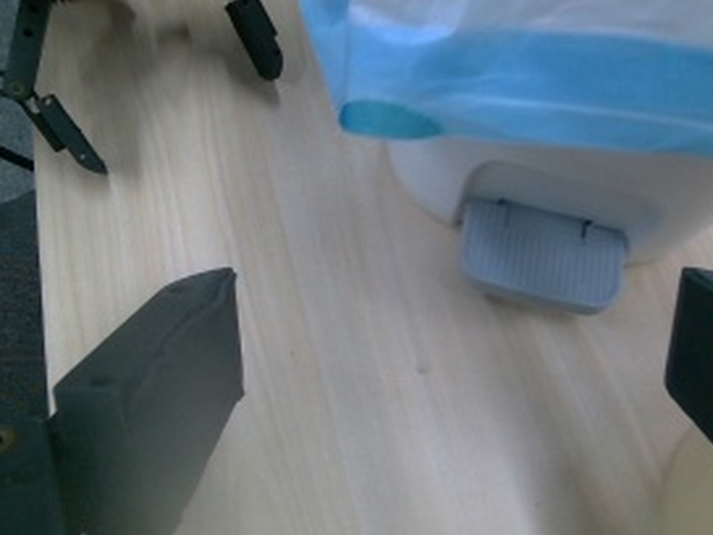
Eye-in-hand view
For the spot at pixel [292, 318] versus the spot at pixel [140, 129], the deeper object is the spot at pixel [140, 129].
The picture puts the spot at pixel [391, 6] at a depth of 10 centimeters.
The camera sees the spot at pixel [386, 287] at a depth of 26 centimeters.
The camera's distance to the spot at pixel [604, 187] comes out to 20 centimeters.
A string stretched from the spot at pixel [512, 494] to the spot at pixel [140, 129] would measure 24 centimeters.
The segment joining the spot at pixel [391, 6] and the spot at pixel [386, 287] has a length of 17 centimeters.
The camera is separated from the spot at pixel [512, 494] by 22 centimeters.
